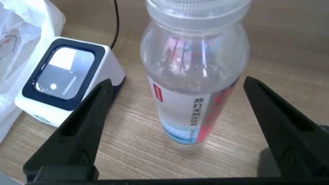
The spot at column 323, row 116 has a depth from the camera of 21.9 centimetres.
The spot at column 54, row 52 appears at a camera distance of 23.0 centimetres.
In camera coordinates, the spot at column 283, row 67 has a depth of 26.4 centimetres.
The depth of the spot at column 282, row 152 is 8.1 centimetres.
